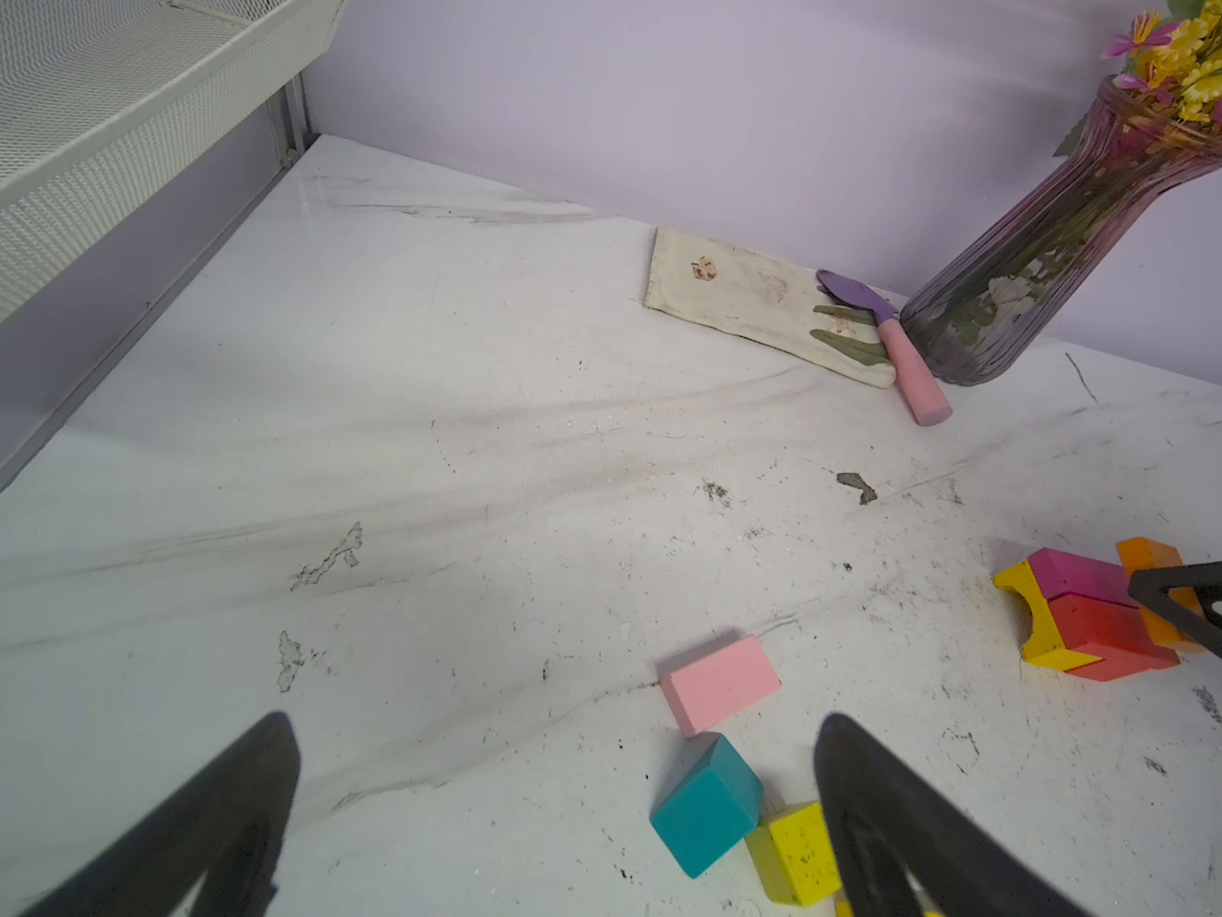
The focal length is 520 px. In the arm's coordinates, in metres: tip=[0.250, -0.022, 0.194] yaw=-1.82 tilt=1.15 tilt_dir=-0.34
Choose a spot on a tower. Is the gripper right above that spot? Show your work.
Tower: at (1080, 627)
Going straight down, the gripper lands at: (484, 837)
Gap right in the picture: about 0.349 m
Gap up in the picture: about 0.094 m
Picture right, in the arm's axes = (cos(yaw), sin(yaw)) = (cos(-1.82), sin(-1.82)) = (-0.247, -0.969)
Picture up, in the arm's axes = (-sin(yaw), cos(yaw)) = (0.969, -0.247)
Move = gap right * picture right + gap up * picture up = 0.349 * (-0.247, -0.969) + 0.094 * (0.969, -0.247) = (0.005, -0.361) m
Goal = tip + move = (0.250, -0.022) + (0.005, -0.361) = (0.255, -0.383) m
Distance to move = sqrt(0.005^2 + (-0.361)^2) = 0.361 m
Lined up (within 0.02 m)? 0.361 >= 0.02, so no
